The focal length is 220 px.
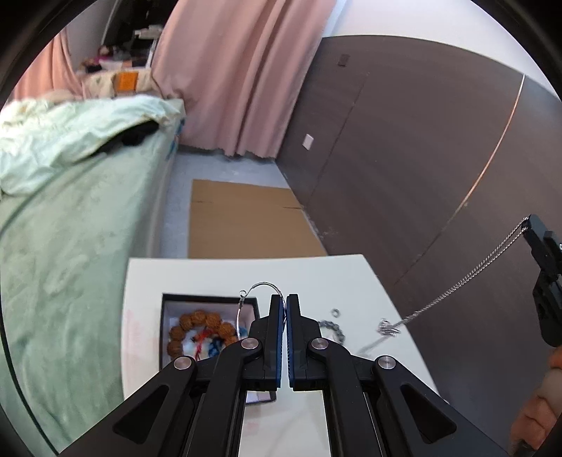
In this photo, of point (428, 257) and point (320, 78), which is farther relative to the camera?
point (320, 78)

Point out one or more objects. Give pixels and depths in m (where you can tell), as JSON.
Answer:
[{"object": "black jewelry box", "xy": [163, 334], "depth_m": 0.176}, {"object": "silver chain necklace", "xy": [467, 278]}, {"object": "wire bangle", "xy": [258, 287]}]

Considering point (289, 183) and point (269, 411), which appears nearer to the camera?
point (269, 411)

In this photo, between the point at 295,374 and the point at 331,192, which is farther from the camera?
the point at 331,192

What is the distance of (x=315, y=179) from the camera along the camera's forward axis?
122.9 centimetres

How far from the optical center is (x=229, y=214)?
1104 mm

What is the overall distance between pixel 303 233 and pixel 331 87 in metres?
0.923

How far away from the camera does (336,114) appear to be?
1023 mm

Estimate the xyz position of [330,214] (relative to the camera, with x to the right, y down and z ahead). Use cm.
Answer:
(25.0, -15.5, 110.2)

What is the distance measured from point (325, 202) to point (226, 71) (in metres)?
1.066

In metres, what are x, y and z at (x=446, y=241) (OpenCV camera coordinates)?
(0.521, -0.009, 0.545)

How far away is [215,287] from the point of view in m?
0.289

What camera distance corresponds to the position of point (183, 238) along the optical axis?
895 mm

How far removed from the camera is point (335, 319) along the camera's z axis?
0.314 metres

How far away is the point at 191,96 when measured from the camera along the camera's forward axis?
1100 mm

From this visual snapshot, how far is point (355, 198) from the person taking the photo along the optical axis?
938mm

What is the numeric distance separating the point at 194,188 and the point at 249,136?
0.625m

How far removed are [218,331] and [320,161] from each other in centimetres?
115.9
